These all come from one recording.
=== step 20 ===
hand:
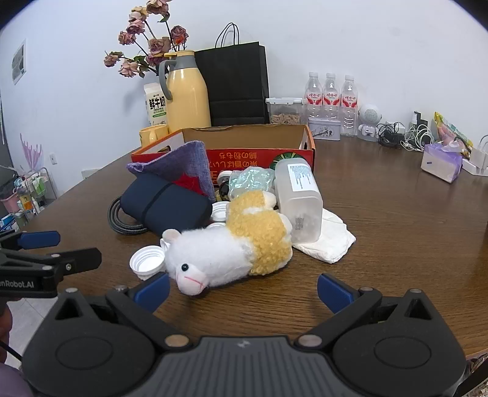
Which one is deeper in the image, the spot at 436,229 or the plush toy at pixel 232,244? The spot at 436,229, I'd say.
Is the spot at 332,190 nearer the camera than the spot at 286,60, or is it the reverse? It looks like the spot at 332,190 is nearer.
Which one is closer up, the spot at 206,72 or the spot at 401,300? The spot at 401,300.
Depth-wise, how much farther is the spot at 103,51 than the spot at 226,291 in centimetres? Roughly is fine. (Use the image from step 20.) The spot at 103,51 sits 54 centimetres further back.
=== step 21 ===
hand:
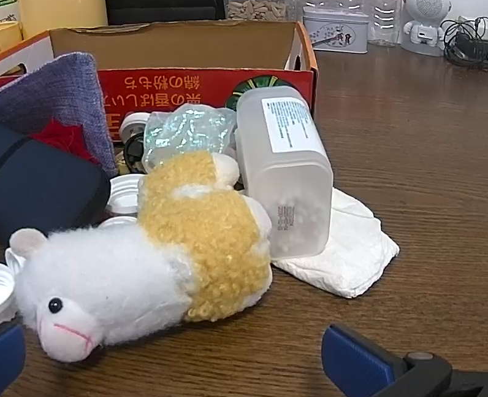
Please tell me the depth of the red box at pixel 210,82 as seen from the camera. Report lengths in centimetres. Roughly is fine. Close to 34 centimetres.
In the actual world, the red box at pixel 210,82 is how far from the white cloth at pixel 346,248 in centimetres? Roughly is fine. 17 centimetres or so.
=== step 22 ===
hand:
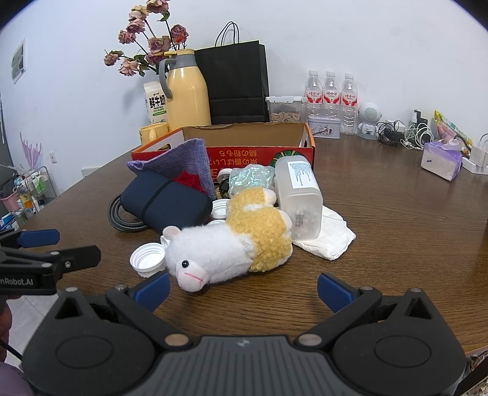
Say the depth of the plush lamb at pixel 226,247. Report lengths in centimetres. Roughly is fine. The plush lamb at pixel 226,247 sits about 19 centimetres away.
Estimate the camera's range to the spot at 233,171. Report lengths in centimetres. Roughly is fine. Roughly 30 centimetres from the viewpoint.
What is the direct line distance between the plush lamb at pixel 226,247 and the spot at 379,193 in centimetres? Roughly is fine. I get 30 centimetres.
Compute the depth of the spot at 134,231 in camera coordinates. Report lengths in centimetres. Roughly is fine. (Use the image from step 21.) Estimated at 19 centimetres.
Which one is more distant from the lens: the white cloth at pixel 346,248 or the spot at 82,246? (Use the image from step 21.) The white cloth at pixel 346,248 is more distant.
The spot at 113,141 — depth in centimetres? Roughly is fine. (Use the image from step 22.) 104 centimetres, roughly.
